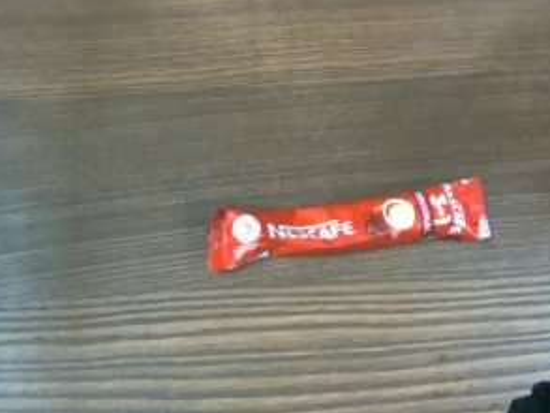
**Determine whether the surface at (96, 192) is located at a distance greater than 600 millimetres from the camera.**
Nope.

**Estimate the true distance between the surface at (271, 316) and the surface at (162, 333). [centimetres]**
Around 5.7 centimetres.

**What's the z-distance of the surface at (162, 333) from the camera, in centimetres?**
Around 31.3 centimetres.

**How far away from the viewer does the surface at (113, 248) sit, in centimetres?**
Around 32.3 centimetres.

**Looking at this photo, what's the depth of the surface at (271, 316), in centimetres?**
Around 32.1 centimetres.

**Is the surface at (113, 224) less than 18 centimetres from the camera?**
Nope.

